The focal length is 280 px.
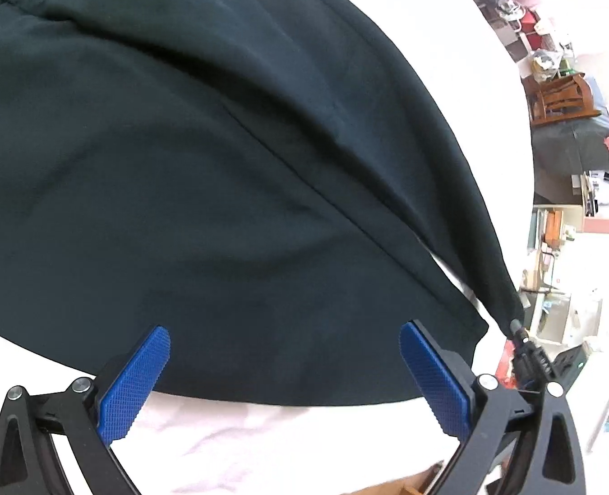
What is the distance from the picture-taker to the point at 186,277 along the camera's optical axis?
168 millimetres

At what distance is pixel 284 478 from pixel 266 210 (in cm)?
27.8

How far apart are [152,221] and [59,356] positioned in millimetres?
111

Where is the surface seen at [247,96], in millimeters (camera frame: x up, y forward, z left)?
(105, 172, 38)

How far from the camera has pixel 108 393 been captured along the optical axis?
58mm

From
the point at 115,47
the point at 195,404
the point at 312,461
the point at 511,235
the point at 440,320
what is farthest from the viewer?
the point at 511,235

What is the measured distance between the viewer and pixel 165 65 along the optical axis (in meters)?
0.142

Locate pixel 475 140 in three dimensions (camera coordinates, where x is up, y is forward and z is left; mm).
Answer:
(187, 402, -307)

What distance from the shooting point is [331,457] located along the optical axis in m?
0.257

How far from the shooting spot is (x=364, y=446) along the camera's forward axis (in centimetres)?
28.9

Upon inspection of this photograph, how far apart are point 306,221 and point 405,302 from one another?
0.158 meters

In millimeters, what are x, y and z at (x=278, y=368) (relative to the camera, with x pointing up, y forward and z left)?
(-96, 207, 19)

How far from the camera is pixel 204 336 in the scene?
17.4 cm

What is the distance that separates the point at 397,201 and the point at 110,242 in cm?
24.5

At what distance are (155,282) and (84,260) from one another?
0.049 m

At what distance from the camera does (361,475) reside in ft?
0.981

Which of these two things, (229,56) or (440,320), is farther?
(440,320)

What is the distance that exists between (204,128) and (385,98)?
0.184 m

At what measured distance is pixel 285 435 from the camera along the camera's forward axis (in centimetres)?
22.1

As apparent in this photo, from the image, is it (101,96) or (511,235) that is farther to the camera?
(511,235)

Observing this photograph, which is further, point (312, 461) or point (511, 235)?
point (511, 235)

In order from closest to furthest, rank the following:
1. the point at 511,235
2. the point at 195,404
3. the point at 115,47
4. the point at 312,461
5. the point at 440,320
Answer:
the point at 115,47 < the point at 195,404 < the point at 312,461 < the point at 440,320 < the point at 511,235

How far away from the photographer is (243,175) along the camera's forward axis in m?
0.182
